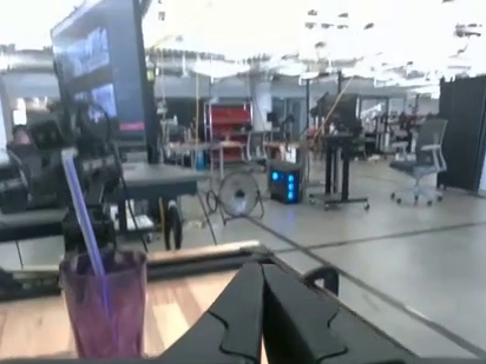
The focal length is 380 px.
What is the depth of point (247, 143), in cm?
571.0
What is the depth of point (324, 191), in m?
5.14
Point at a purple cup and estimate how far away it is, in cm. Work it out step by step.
Location: (104, 300)
Endpoints: (66, 305), (144, 305)
Size in pixels = 144 − 66 = 78 px
Real size ≈ 7.9 cm
Distance from the camera = focal length × real size ÷ size in pixels = 380 × 7.9 ÷ 78 = 38.5 cm
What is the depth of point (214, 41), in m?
5.48
